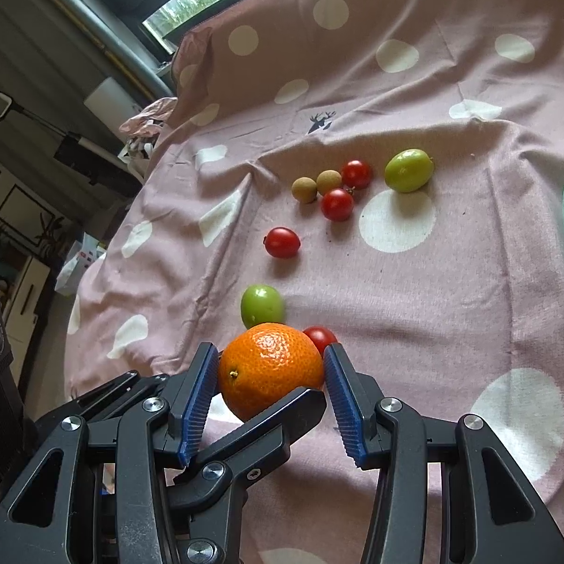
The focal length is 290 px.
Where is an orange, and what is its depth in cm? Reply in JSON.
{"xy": [273, 359], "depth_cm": 10.8}
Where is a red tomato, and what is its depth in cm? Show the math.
Position in the image: (281, 243)
Edges: (267, 233), (296, 252)
Apparent span = √((296 − 267)² + (252 − 233)²) = 35 px
Physical span ≈ 3.1 cm
Depth = focal length × physical span / apparent span = 290 × 3.1 / 35 = 25.7 cm
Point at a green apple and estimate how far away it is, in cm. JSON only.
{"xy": [408, 171], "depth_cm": 21.7}
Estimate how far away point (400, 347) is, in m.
0.18
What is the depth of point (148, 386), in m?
0.12
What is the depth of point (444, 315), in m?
0.17
